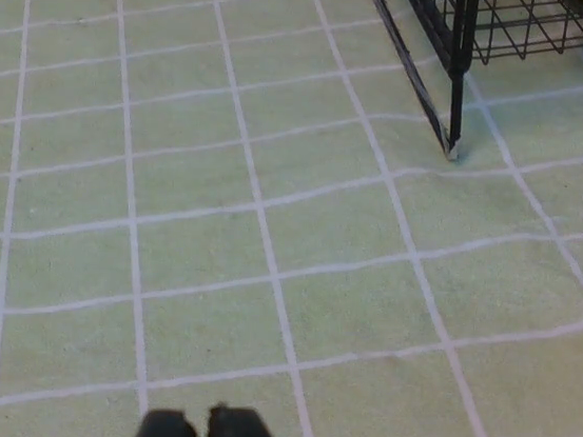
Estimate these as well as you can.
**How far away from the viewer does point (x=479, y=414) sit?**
28.3 cm

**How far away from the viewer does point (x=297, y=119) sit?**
39.4 cm

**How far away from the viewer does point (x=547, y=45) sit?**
42.7 cm

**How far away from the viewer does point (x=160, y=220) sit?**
35.0 cm

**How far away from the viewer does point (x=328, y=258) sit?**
33.2 cm

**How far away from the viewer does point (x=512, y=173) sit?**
36.3 cm

